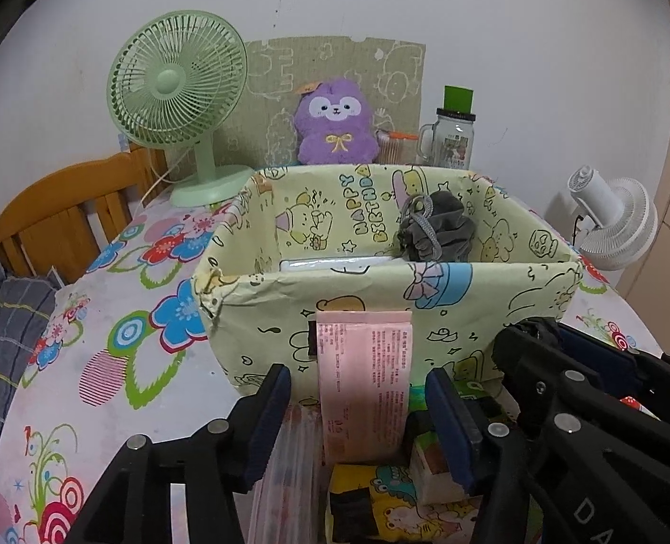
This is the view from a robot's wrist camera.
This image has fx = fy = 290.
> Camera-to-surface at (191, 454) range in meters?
0.059 meters
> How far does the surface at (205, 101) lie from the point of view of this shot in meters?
0.328 meters
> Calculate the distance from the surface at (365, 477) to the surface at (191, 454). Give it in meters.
0.086 meters
